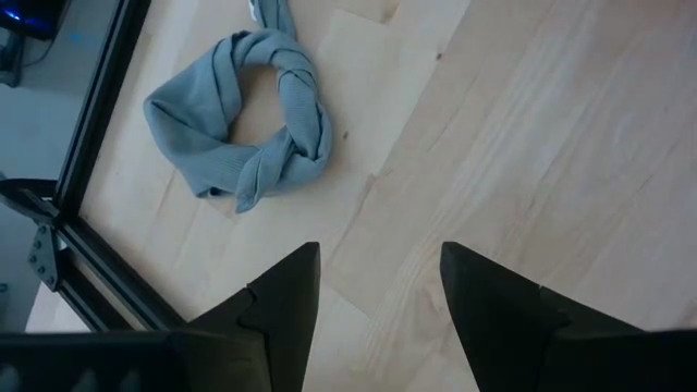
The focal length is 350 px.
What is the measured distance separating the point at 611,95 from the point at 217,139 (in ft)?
0.906

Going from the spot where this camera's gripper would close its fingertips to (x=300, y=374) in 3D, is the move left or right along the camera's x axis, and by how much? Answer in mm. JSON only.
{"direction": "left", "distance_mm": 22}

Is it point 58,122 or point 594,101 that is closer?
point 594,101

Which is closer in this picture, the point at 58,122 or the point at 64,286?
the point at 64,286

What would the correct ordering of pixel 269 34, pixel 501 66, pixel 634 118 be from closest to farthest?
pixel 634 118 → pixel 501 66 → pixel 269 34

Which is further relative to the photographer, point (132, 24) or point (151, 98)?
point (132, 24)

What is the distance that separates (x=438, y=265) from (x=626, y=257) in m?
0.105

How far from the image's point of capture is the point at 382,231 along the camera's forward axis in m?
0.254

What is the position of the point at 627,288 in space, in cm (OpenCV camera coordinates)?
(15.5, 5.0, 19.5)

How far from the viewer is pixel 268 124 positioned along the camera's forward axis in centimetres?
29.2

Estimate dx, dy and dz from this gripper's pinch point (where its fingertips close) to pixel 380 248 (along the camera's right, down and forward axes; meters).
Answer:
(0.011, 0.016, 0.145)

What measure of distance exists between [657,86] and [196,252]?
0.357 metres

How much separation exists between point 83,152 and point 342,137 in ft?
1.004

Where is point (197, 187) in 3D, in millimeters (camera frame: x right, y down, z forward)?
(-132, -10, 303)

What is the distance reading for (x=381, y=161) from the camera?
10.01 inches

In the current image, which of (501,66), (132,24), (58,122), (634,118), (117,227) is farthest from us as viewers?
(58,122)

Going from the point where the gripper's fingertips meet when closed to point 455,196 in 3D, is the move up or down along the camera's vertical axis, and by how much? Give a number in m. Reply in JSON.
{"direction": "up", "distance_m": 0.021}

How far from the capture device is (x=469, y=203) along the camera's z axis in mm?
230

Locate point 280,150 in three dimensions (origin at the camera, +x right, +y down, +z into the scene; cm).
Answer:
(-4.9, -3.4, 24.5)

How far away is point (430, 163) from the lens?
240 mm

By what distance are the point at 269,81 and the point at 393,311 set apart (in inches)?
8.16

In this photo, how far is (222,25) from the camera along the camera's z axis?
1.030 feet

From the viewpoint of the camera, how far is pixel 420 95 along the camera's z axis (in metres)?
0.242

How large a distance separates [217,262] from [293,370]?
26.5cm

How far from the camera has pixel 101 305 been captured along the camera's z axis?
1.202ft

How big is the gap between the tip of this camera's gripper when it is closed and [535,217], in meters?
0.146

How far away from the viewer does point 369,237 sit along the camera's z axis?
258 millimetres
